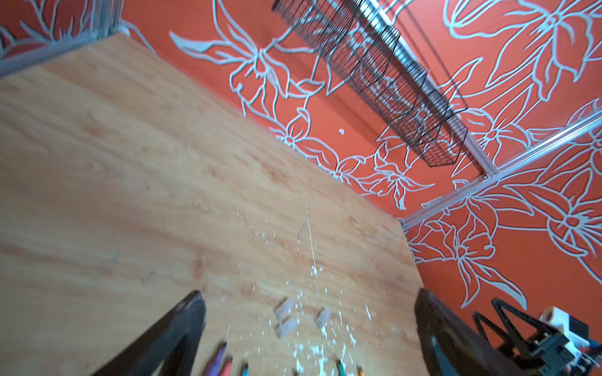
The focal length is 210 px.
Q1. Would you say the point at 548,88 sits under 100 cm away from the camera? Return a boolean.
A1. true

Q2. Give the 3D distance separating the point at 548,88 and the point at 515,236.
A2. 43.6 cm

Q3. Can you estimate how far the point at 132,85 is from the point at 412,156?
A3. 82.7 cm

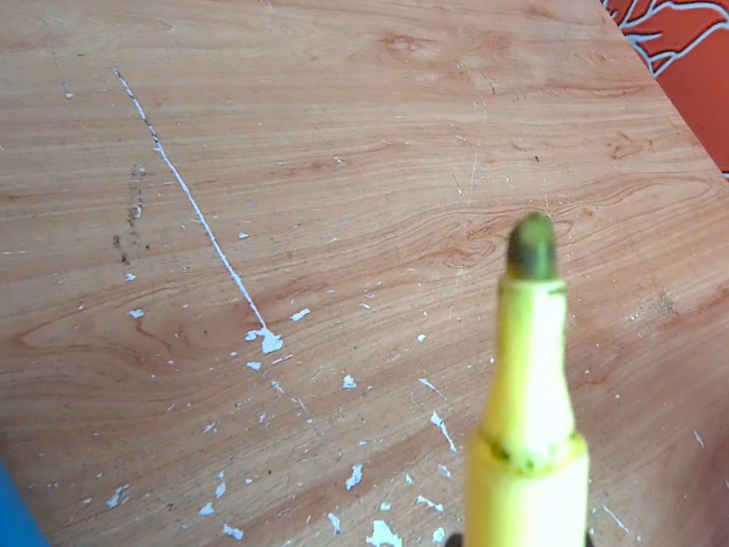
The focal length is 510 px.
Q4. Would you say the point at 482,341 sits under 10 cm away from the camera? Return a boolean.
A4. false

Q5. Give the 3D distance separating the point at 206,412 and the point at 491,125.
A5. 30.1 cm

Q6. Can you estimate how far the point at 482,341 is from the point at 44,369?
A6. 21.0 cm

